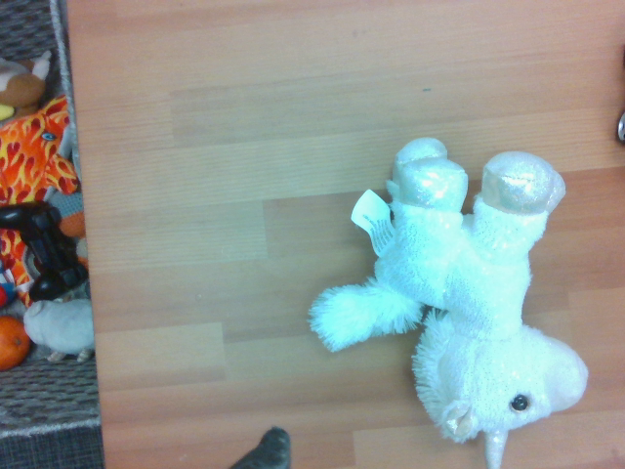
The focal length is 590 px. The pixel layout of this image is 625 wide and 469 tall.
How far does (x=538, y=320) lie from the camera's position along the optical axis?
43.7cm

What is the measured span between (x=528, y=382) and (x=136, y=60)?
355mm

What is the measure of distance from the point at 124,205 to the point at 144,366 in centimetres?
12.0

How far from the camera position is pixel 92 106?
445 mm

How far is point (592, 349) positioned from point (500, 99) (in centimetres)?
19.4

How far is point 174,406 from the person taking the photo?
1.436ft

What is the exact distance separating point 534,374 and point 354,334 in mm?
118

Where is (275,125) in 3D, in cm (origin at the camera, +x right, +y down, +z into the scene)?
(-2.8, -7.7, 44.2)

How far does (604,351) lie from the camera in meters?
0.435

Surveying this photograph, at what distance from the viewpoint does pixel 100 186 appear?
0.444 metres

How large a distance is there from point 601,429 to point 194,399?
0.296m

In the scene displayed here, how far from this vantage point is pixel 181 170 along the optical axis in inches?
17.45

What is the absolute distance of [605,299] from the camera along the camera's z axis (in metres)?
0.435

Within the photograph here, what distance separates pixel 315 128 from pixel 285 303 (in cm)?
13.2

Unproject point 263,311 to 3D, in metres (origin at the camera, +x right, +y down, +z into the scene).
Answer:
(-0.038, 0.062, 0.439)

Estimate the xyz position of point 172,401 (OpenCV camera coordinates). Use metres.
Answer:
(-0.104, 0.127, 0.438)

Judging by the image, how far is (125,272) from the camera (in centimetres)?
44.1

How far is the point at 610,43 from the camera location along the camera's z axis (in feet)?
1.437
